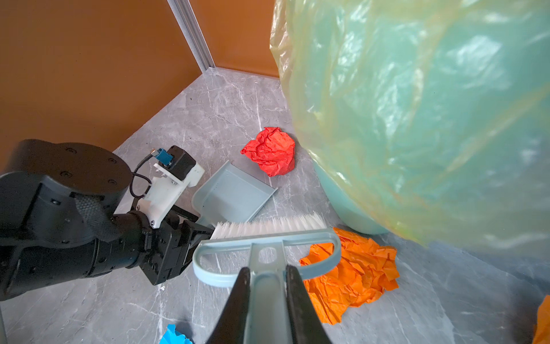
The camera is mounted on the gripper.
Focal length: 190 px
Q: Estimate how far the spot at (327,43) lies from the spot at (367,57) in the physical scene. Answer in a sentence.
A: It's about 2.7cm.
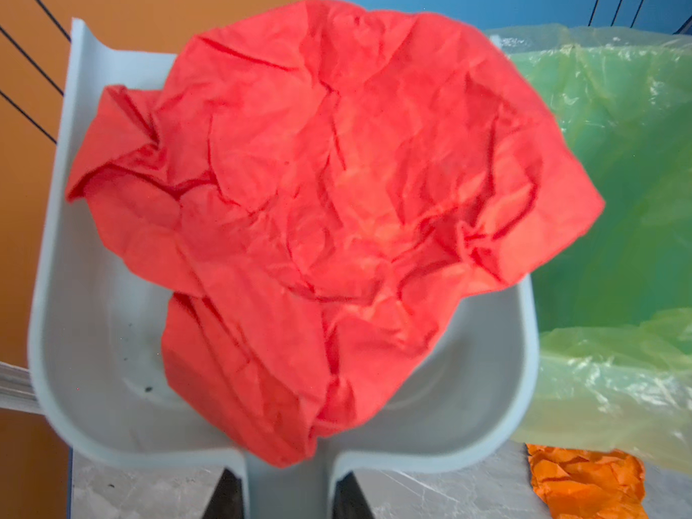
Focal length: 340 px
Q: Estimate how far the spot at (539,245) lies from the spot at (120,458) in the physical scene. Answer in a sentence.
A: It's about 9.9cm.
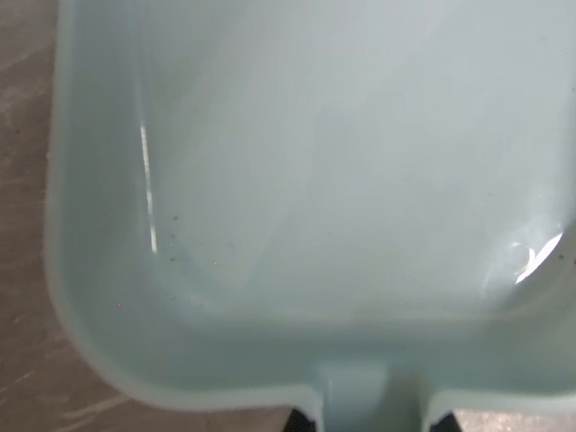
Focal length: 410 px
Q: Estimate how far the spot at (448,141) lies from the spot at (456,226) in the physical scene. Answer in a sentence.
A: It's about 1.9cm.
